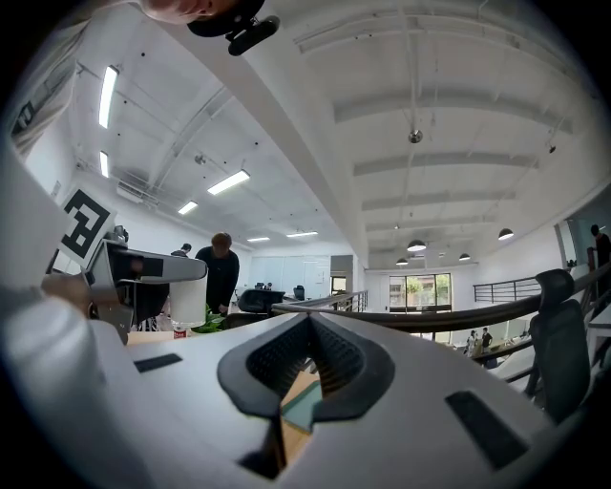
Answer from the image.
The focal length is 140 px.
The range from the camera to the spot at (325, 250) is 620 cm.
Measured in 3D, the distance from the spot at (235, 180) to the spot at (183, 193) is 367 cm.
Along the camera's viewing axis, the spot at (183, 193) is 417 cm out.
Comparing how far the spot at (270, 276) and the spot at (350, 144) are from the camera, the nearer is the spot at (350, 144).
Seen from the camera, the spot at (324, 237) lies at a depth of 639 cm.
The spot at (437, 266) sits 566 cm from the camera.
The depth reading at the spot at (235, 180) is 243 cm.
